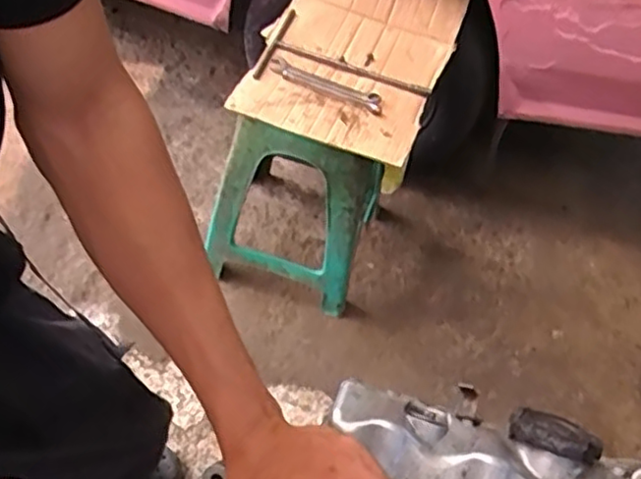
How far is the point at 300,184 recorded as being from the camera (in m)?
1.593

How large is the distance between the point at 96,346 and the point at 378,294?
836mm

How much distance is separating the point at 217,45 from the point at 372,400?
4.770 feet

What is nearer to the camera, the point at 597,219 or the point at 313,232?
the point at 313,232

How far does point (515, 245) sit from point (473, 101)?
39.7 centimetres

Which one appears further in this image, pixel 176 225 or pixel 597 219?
pixel 597 219

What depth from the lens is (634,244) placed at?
165.2cm

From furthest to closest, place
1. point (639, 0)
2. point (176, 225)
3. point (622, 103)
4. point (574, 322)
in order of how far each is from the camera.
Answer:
point (574, 322), point (622, 103), point (639, 0), point (176, 225)

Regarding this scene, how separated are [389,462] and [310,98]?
0.773m

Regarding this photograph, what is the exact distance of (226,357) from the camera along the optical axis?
0.439 metres

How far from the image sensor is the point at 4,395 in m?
0.552

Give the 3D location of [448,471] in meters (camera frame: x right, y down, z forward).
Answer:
(0.087, 0.158, 0.451)

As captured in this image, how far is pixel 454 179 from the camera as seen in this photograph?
1739 mm

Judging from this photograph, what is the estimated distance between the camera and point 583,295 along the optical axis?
5.007 ft

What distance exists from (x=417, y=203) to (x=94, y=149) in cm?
127.8

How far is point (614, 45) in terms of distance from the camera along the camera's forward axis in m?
1.149

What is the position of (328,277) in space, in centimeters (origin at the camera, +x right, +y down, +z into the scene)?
(1.7, 7.5, 131.7)

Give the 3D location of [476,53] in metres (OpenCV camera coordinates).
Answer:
(0.303, -0.362, 1.291)

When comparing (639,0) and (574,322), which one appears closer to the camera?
(639,0)

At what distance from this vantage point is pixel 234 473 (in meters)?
0.429

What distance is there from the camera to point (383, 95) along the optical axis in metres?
1.144

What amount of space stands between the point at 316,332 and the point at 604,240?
793 mm

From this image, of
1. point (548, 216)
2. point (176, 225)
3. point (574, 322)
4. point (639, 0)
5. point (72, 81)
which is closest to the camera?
point (72, 81)
